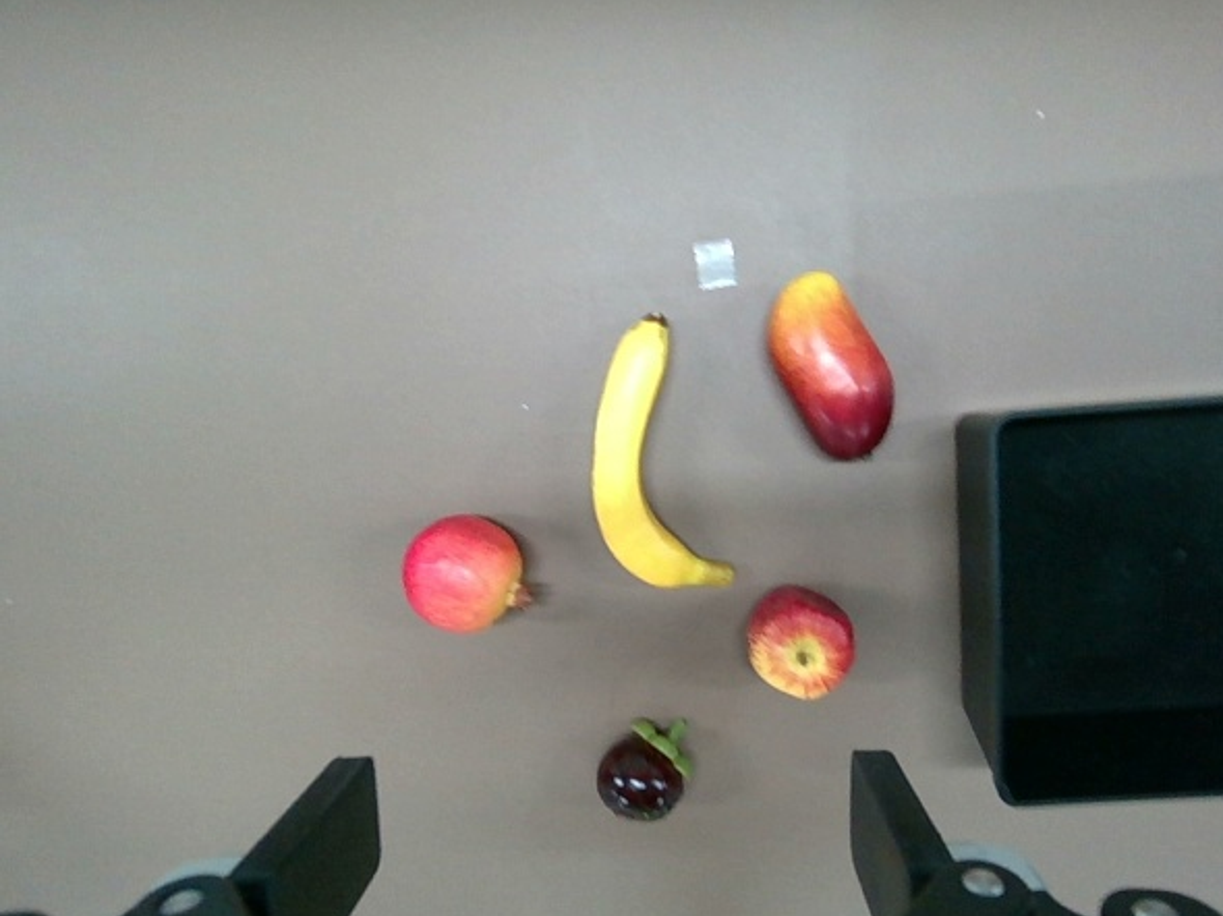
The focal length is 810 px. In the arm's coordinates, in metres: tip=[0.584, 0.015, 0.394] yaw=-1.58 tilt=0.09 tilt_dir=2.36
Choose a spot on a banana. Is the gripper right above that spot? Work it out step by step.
Banana: at (643, 544)
Spot straight below the gripper: (692, 469)
Error right in the picture: about -0.033 m
Error up in the picture: about -0.045 m
Picture right, in the arm's axes = (cos(yaw), sin(yaw)) = (cos(-1.58), sin(-1.58)) = (-0.009, -1.000)
Picture up, in the arm's axes = (-sin(yaw), cos(yaw)) = (1.000, -0.009)
Move = error right * picture right + error up * picture up = -0.033 * (-0.009, -1.000) + (-0.045) * (1.000, -0.009) = (-0.045, 0.033) m
Target = tip + move = (0.584, 0.015) + (-0.045, 0.033) = (0.539, 0.048) m
Distance to move = sqrt((-0.045)^2 + 0.033^2) = 0.056 m
Lined up (within 0.02 m)? 0.056 >= 0.02, so no
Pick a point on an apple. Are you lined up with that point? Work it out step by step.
Apple: at (799, 635)
Spot straight below the gripper: (692, 469)
Error right in the picture: about 0.068 m
Error up in the picture: about -0.099 m
Picture right, in the arm's axes = (cos(yaw), sin(yaw)) = (cos(-1.58), sin(-1.58)) = (-0.009, -1.000)
Picture up, in the arm's axes = (-sin(yaw), cos(yaw)) = (1.000, -0.009)
Move = error right * picture right + error up * picture up = 0.068 * (-0.009, -1.000) + (-0.099) * (1.000, -0.009) = (-0.100, -0.067) m
Target = tip + move = (0.584, 0.015) + (-0.100, -0.067) = (0.484, -0.052) m
Distance to move = sqrt((-0.100)^2 + (-0.067)^2) = 0.120 m
Lined up (within 0.02 m)? 0.120 >= 0.02, so no
